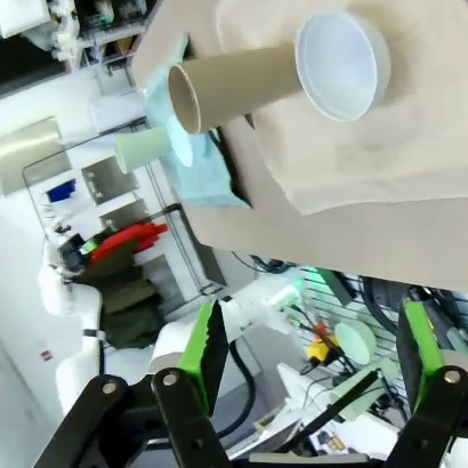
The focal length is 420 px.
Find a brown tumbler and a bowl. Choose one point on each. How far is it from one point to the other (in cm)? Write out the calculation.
Brown tumbler: at (220, 88), depth ≈ 42.6 cm
Bowl: at (341, 51), depth ≈ 42.5 cm
Difference across the image ≈ 13.5 cm
Depth difference = 42.6 - 42.5 = 0.1 cm
Total distance = sqrt(difference across the image^2 + depth difference^2) = sqrt(13.5^2 + 0.1^2) = 13.5 cm
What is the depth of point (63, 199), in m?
3.464
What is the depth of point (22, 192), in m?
3.283
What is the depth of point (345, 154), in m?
0.506
